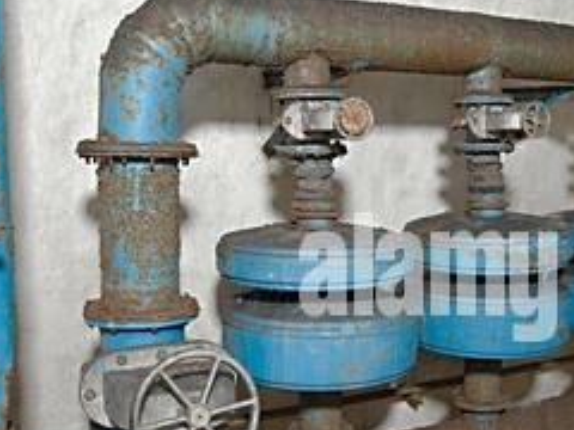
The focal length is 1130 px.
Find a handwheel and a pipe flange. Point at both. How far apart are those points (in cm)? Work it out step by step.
Handwheel: at (197, 416), depth ≈ 293.5 cm
Pipe flange: at (137, 151), depth ≈ 308.1 cm
Difference across the image ≈ 73.6 cm
Depth difference = 308.1 − 293.5 = 14.6 cm
Distance = √(difference across the image² + depth difference²) = √(73.6² + 14.6²) = 75.0 cm
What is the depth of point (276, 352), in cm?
333.1
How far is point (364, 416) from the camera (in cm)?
447.0
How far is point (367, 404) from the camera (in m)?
4.460
